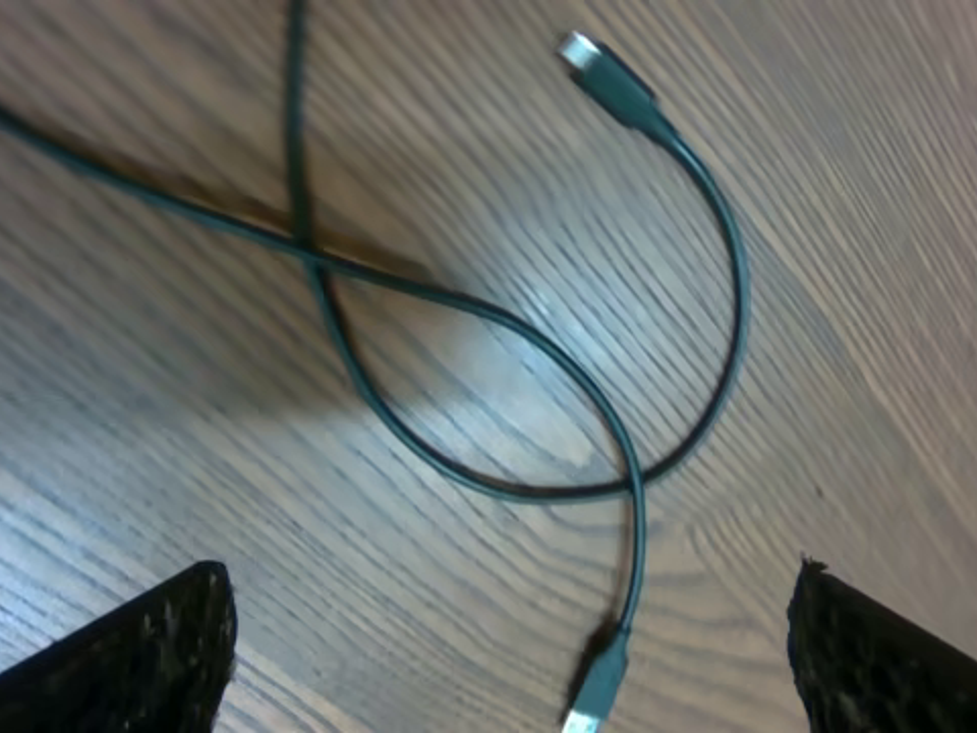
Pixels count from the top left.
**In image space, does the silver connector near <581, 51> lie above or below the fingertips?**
above

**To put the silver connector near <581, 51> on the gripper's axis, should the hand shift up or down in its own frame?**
up

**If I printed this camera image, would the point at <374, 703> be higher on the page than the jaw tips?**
no

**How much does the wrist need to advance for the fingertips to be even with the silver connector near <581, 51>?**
approximately 0.136 meters

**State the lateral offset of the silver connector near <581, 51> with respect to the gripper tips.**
right 0.017 meters

